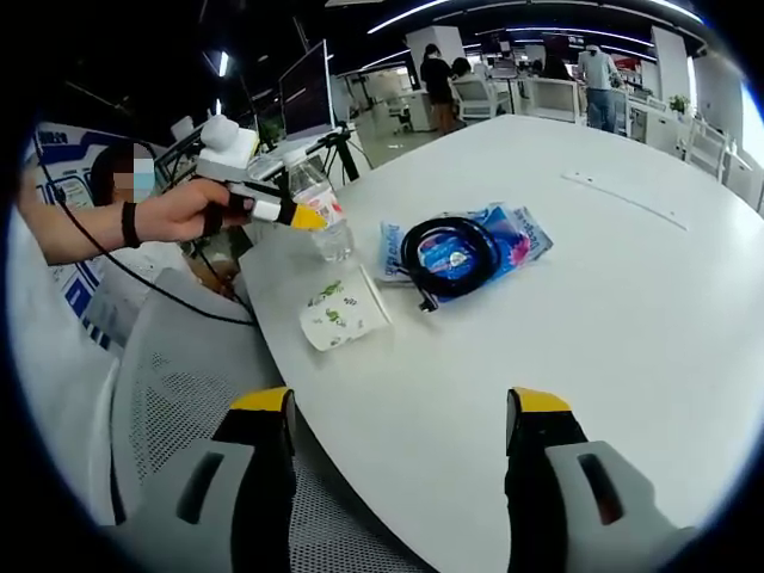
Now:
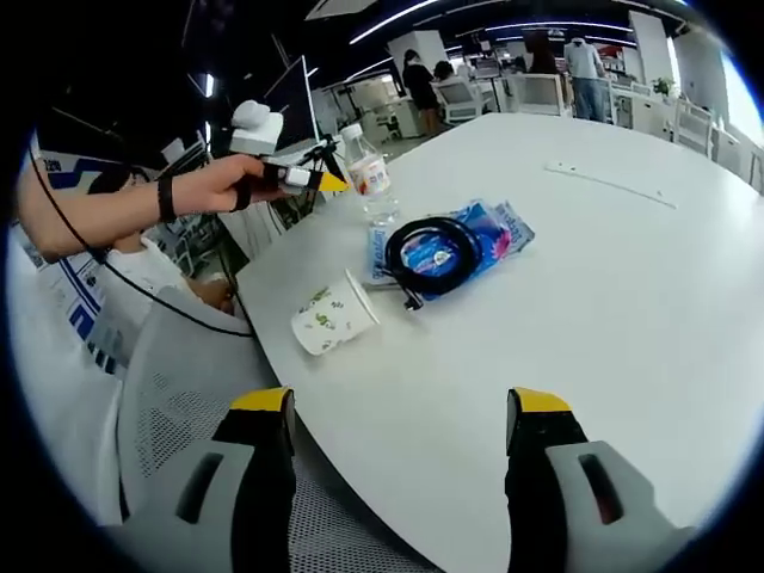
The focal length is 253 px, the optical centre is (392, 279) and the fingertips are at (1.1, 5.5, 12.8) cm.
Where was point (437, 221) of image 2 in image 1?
[455, 221]
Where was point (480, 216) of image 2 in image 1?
[499, 220]
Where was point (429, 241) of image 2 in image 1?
[445, 241]
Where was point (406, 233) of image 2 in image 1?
[423, 231]
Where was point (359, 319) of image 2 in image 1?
[372, 317]
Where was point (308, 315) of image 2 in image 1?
[318, 310]
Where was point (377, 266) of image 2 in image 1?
[392, 263]
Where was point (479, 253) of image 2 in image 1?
[497, 258]
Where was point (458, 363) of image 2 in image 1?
[471, 368]
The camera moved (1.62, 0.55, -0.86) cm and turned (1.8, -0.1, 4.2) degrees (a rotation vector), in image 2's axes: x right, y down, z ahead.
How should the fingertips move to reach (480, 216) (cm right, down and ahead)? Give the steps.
In image 1: (499, 220)
Lens distortion: too large to triangulate
Estimated depth ~ 28.4 cm
Right of the camera ~ 10.6 cm
Down from the camera ~ -7.6 cm
Offset = (right, down, depth) - fingertips = (10.6, -7.6, 28.4) - (1.1, 5.5, 12.8) = (9.5, -13.1, 15.6) cm
Between the fingers? no
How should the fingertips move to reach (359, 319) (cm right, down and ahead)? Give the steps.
In image 1: (372, 317)
Lens distortion: small
With the camera's turn undone = (372, 317) rotated by (-1.8, 0.1, -4.2) degrees = (375, 327)
Disparity in x = 375 - 359 = 16 px
Pixels from centre = 375 - 392 = -17 px
Depth = (focal length * move right - pixels from centre * move ahead) / disparity = (253 * 1.62 - (-17) * (-0.86)) / 16 = (409.86 - 14.62) / 16 = 395.24 / 16 = 24.7 cm
Right of the camera = (x - centre x) * depth / focal length = (359 - 392) * 24.7 / 253 = -3.2 cm
Down from the camera = (y - centre y) * depth / focal length = (319 - 279) * 24.7 / 253 = 3.9 cm
Offset = (right, down, depth) - fingertips = (-3.2, 3.9, 24.7) - (1.1, 5.5, 12.8) = (-4.3, -1.6, 11.9) cm
Between the fingers? no
